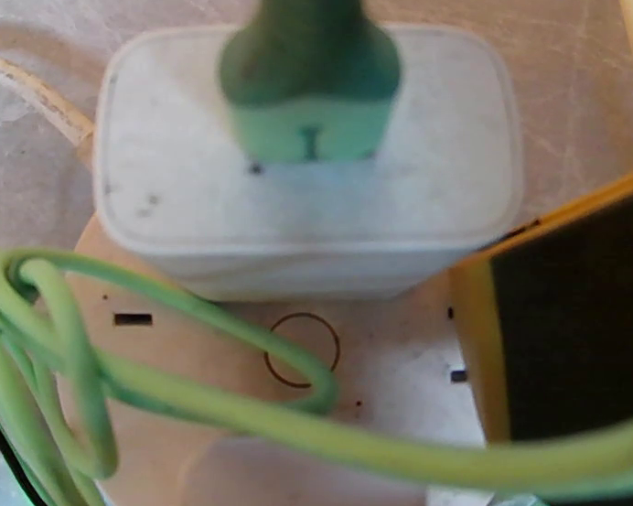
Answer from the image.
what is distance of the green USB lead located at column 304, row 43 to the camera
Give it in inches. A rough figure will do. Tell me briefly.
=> Looks like 2 in.
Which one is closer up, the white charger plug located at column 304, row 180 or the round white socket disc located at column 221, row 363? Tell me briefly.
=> That's the white charger plug.
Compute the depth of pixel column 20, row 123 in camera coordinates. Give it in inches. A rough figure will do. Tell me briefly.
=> I'd say 6 in.
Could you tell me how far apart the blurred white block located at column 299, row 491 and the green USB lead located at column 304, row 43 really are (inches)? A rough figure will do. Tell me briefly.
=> 2 in or so.
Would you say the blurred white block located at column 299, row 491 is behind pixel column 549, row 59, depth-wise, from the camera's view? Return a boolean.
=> false
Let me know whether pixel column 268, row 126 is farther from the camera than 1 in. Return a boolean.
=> true
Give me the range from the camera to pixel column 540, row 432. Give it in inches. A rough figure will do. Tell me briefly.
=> Roughly 3 in.
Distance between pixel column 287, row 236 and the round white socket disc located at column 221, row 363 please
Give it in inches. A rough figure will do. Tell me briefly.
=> That's roughly 3 in.
